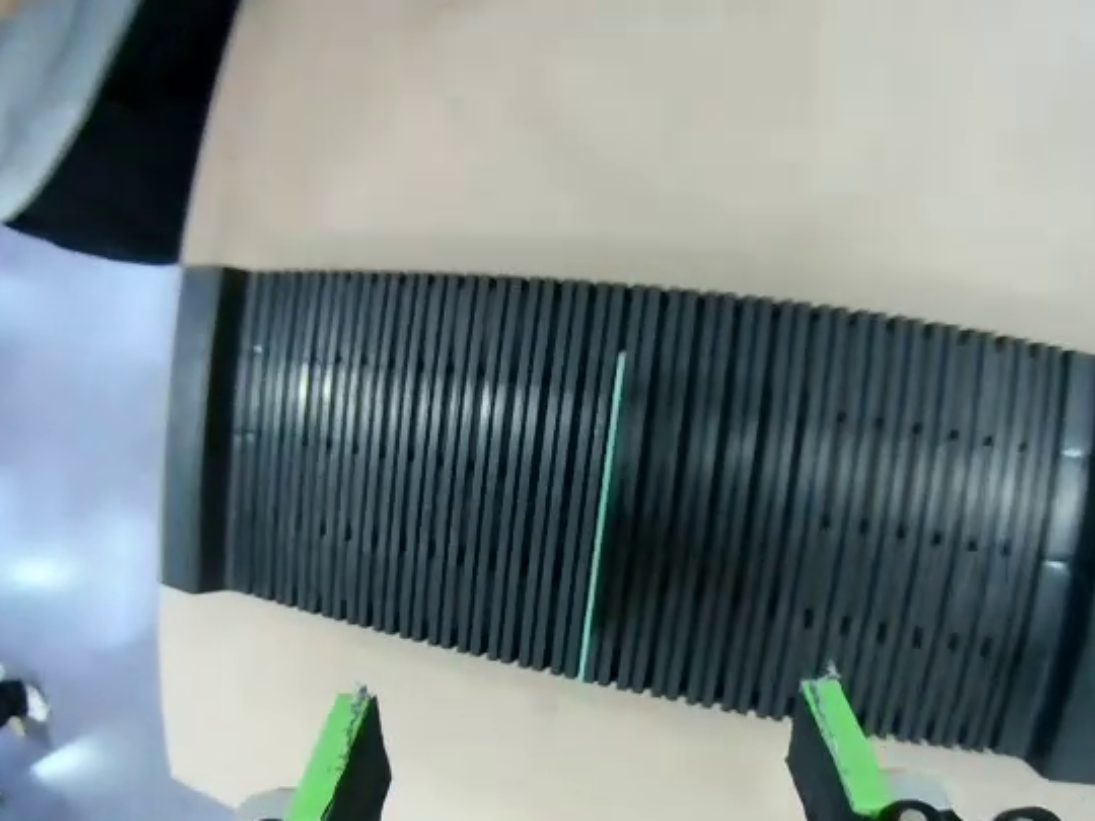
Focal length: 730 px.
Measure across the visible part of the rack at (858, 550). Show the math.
True span: about 17.8 cm
Opposite edges: (628, 690), (696, 292)
Apparent span = sqrt((696 - 628)^2 + (690 - 292)^2) = 404 px
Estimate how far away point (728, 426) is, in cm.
30.0
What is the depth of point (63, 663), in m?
1.765
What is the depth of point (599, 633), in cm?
32.4
